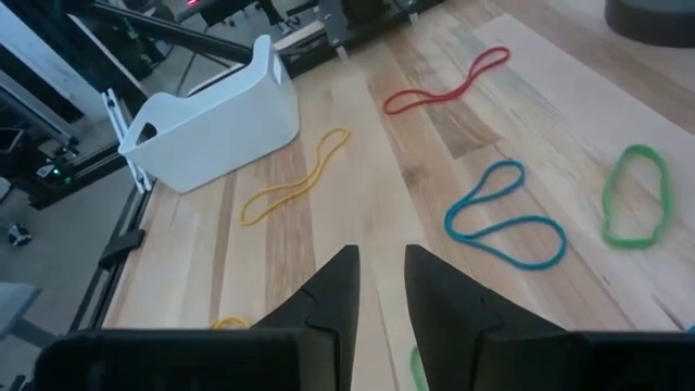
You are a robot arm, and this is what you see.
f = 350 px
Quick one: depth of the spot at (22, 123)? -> approx. 3260 mm
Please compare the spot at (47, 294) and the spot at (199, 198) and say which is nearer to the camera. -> the spot at (199, 198)
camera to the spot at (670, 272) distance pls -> approx. 177 mm
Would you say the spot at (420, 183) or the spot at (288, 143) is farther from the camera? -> the spot at (288, 143)
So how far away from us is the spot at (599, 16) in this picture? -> approx. 324 mm
